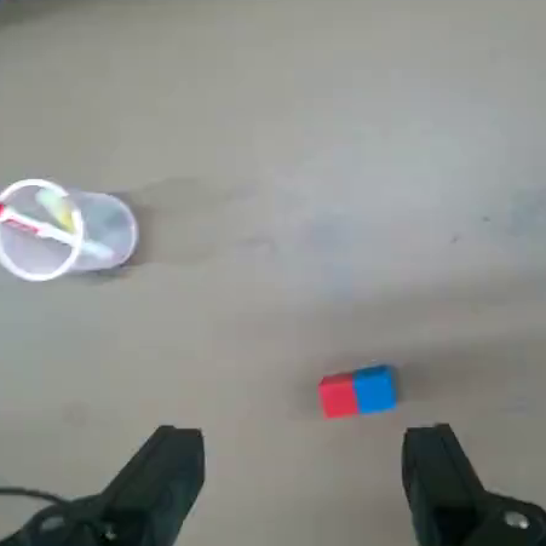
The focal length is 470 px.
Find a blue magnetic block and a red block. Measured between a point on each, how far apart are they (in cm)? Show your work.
Blue magnetic block: at (374, 381), depth: about 45.6 cm
Red block: at (337, 388), depth: about 46.0 cm
Difference across the image: about 3.7 cm
Depth difference = 46.0 - 45.6 = 0.4 cm
Straight-line distance = sqrt(difference across the image^2 + depth difference^2) = sqrt(3.7^2 + 0.4^2) = 3.7 cm
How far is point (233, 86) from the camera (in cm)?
47.9
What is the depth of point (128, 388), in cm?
52.8
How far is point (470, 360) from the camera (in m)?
0.475
